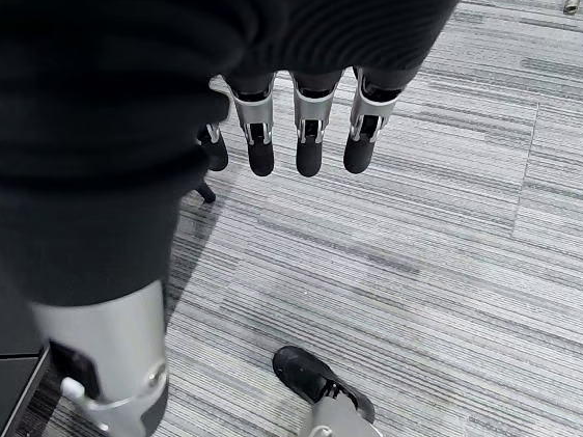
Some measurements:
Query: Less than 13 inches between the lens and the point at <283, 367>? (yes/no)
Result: no
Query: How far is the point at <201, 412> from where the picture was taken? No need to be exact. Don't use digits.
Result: twenty-one inches
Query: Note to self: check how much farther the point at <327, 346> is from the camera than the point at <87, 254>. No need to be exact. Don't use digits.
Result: nineteen inches
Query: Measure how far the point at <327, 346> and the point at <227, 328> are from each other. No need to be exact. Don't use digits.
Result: seven inches
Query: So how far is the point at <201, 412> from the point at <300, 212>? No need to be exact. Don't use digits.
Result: sixteen inches
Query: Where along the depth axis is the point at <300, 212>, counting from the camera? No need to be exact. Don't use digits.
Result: twenty-six inches
